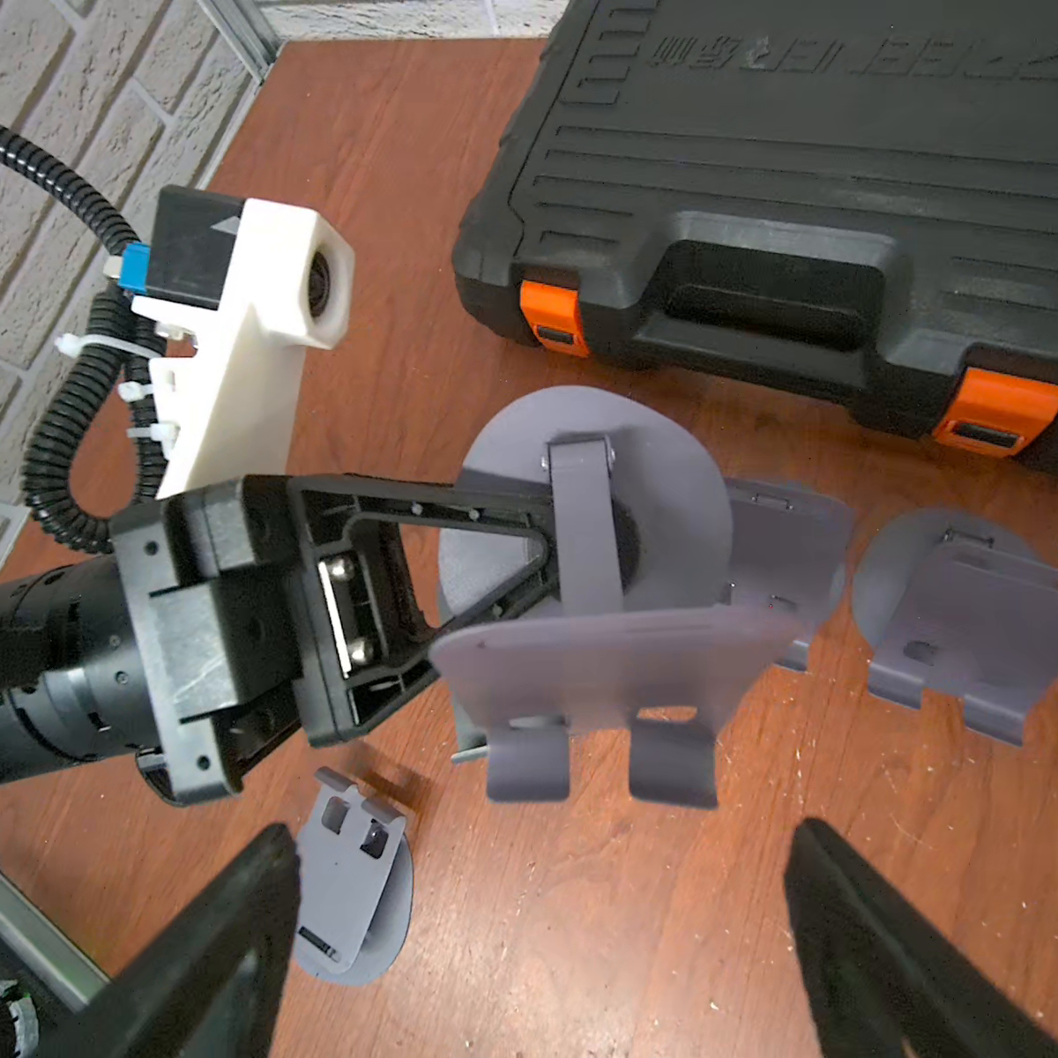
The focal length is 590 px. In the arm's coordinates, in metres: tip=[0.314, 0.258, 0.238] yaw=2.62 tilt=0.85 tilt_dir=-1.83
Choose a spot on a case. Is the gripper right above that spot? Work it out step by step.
Case: pixel (874, 183)
Spot straight below the gripper: (676, 785)
Offset right in the image: about 0.117 m
Offset up in the image: about 0.253 m
Image right, in the arm's axes = (cos(yaw), sin(yaw)) = (cos(2.62), sin(2.62)) = (-0.867, 0.498)
Image up, in the arm's axes = (-sin(yaw), cos(yaw)) = (-0.498, -0.867)
Move = offset right * image right + offset up * image up = 0.117 * (-0.867, 0.498) + 0.253 * (-0.498, -0.867) = (-0.227, -0.161) m
Goal = tip + move = (0.314, 0.258) + (-0.227, -0.161) = (0.087, 0.097) m
Distance to move = sqrt((-0.227)^2 + (-0.161)^2) = 0.278 m
Lined up (within 0.02 m)? 0.278 >= 0.02, so no
